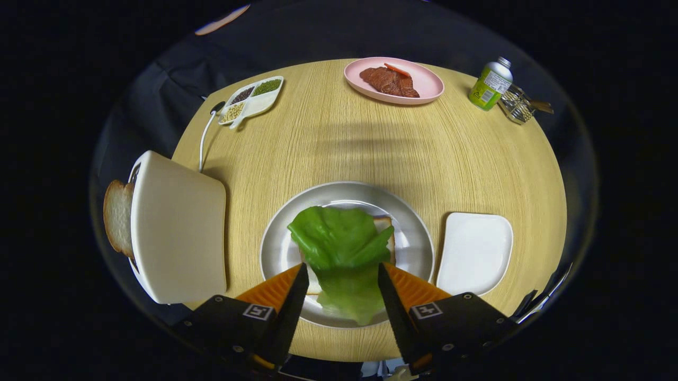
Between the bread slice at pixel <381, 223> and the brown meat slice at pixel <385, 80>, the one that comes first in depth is the bread slice.
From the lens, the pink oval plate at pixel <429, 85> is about 26 centimeters away.
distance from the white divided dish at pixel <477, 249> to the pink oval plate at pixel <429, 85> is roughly 37 centimeters
